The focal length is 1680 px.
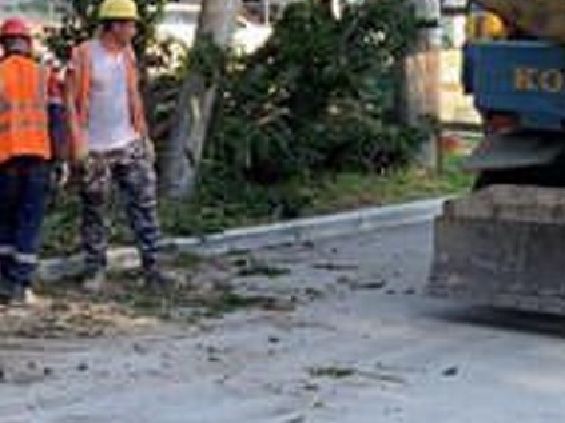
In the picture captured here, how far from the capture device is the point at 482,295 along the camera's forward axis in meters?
9.78

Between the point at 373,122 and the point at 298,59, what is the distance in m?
1.11

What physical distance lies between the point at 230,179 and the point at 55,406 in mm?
6413

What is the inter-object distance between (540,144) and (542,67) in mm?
569

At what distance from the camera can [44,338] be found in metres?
9.32

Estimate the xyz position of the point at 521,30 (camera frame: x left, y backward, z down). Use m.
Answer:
(-1.36, -9.80, -1.04)

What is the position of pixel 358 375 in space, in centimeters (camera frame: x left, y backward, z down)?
(-38, -865, 84)

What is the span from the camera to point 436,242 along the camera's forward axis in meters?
9.95

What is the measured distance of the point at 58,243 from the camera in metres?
11.5

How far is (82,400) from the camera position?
7.93 metres

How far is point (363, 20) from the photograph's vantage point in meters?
15.0

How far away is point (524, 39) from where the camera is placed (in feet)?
33.0

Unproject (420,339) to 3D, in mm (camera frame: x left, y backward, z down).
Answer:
(-765, -9541, 717)

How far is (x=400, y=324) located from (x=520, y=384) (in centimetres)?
153

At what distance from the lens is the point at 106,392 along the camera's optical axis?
8.11 m

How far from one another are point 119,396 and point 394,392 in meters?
1.34

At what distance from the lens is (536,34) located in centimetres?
956

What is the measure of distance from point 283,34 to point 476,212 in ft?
17.5
